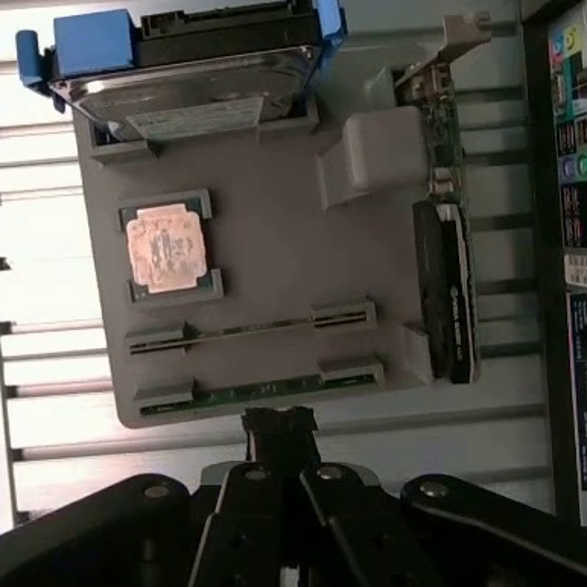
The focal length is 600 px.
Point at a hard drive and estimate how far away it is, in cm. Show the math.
Position in the image: (178, 75)
Edges: (29, 88), (328, 56)
Apparent size = sqrt((328 - 29)**2 + (88 - 56)**2) = 301 px
Actual size ~ 11.2 cm
Depth = focal length * actual size / apparent size = 600 * 11.2 / 301 = 22.3 cm
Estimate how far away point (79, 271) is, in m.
0.368
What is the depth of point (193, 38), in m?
0.213
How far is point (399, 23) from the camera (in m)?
0.367
